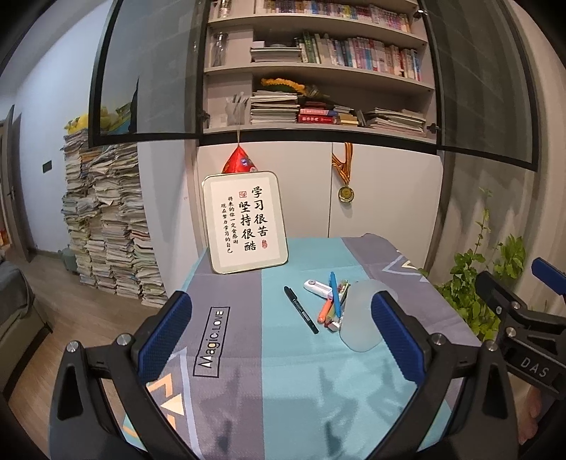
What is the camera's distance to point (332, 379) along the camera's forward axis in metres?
0.244

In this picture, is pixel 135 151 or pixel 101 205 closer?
pixel 135 151

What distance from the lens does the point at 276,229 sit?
0.537m

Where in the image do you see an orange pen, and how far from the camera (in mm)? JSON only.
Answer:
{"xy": [324, 311], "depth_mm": 363}

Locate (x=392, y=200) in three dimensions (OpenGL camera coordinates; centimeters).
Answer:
(44.6, 12.8, -81.3)

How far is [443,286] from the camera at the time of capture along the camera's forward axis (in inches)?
21.46

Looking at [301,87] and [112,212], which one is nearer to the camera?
[301,87]

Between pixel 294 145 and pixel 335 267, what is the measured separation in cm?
46.5

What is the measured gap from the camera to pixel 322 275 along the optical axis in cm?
49.1

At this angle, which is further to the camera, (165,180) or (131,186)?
(131,186)

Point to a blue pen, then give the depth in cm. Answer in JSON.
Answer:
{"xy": [335, 294], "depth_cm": 38.6}

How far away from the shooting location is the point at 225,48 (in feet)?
2.162

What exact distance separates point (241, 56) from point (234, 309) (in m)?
0.924

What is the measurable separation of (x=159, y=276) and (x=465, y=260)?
4.367ft

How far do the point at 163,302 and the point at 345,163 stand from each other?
114.2 cm

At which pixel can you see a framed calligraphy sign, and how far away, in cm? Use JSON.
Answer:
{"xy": [246, 221], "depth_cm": 51.7}

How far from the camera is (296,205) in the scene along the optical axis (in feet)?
2.718

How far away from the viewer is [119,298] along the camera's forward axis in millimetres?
1039

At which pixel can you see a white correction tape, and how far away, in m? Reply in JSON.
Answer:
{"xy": [317, 287], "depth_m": 0.429}

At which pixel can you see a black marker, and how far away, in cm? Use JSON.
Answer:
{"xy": [302, 313], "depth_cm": 37.3}

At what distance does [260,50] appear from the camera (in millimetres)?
621

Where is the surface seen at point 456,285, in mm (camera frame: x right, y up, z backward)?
(527, -167, -492)

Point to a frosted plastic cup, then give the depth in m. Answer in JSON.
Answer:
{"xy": [359, 320], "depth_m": 0.272}
